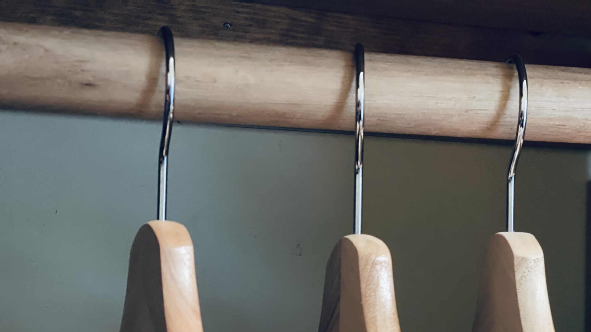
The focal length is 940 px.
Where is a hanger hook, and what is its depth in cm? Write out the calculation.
Location: (166, 123)
Edges: (161, 219), (169, 29)
Size in the image = √((169 - 161)² + (219 - 29)²) = 190 px
Physical size ≈ 8.6 cm
Distance = focal length · physical size / size in the image = 940 · 8.6 / 190 = 42.5 cm
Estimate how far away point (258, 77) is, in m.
0.434
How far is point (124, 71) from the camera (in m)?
0.420
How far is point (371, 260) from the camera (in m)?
0.423
